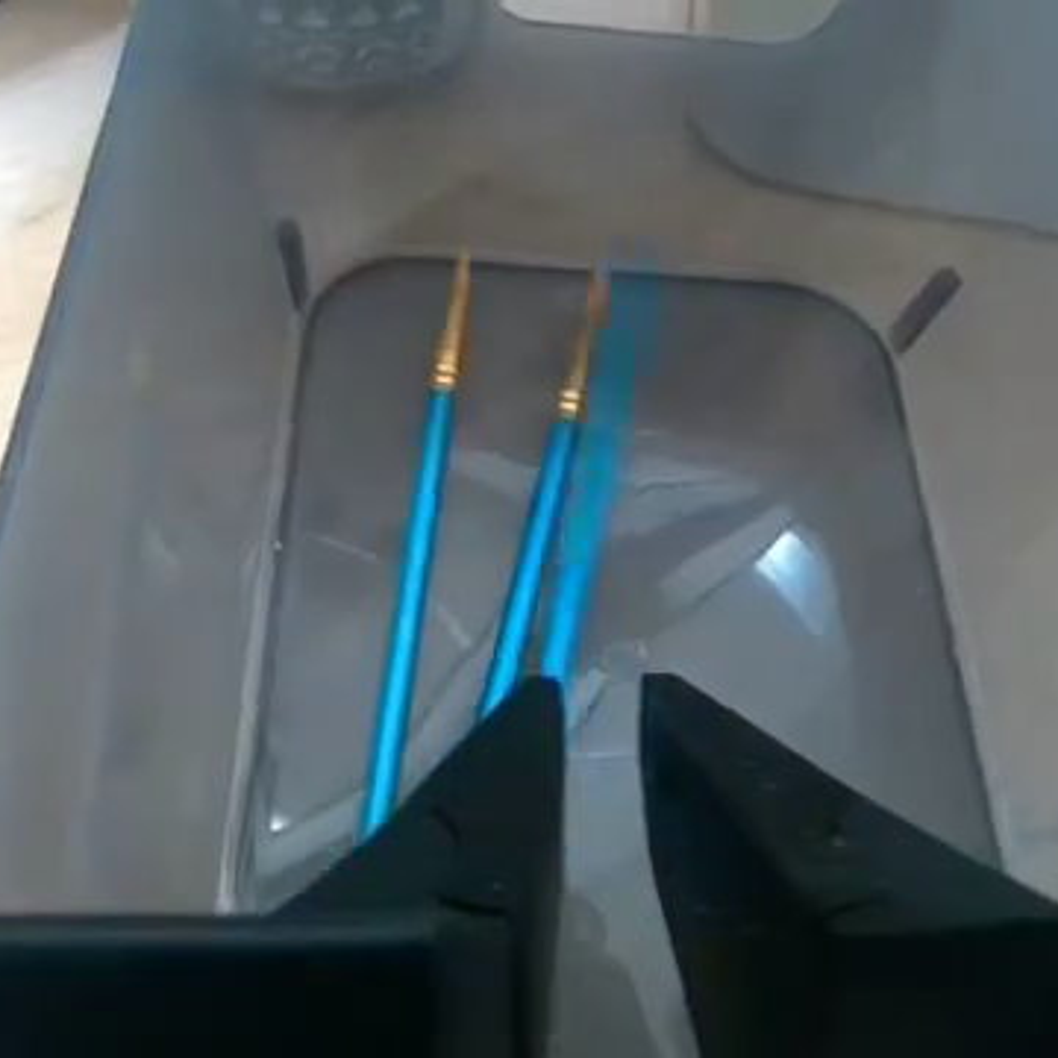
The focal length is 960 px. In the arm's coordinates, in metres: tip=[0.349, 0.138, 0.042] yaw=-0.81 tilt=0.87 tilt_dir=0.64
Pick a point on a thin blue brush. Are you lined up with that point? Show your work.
Thin blue brush: pixel (451, 351)
Going straight down, the gripper lands at: (524, 806)
Gap right in the picture ~ -0.015 m
Gap up in the picture ~ 0.085 m
Picture right, in the arm's axes = (cos(yaw), sin(yaw)) = (cos(-0.81), sin(-0.81)) = (0.689, -0.724)
Picture up, in the arm's axes = (-sin(yaw), cos(yaw)) = (0.724, 0.689)
Move = gap right * picture right + gap up * picture up = -0.015 * (0.689, -0.724) + 0.085 * (0.724, 0.689) = (0.051, 0.069) m
New position = tip + move = (0.349, 0.138) + (0.051, 0.069) = (0.400, 0.207) m
Distance to move = sqrt(0.051**2 + 0.069**2) = 0.086 m
Lined up (within 0.02 m)? 0.086 >= 0.02, so no
